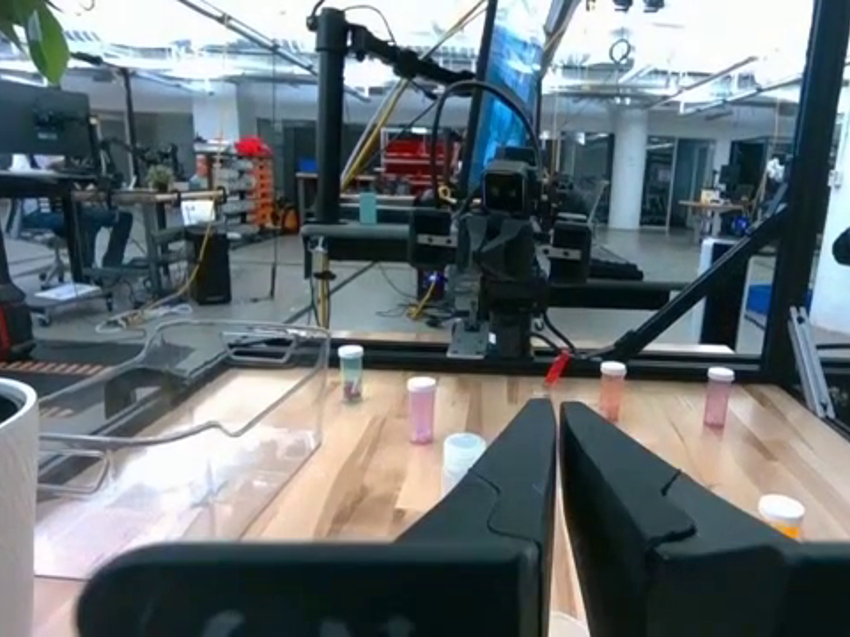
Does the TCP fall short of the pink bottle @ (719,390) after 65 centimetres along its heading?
no
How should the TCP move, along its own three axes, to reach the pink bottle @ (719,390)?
right: 169 millimetres, then down: 162 millimetres, then forward: 339 millimetres
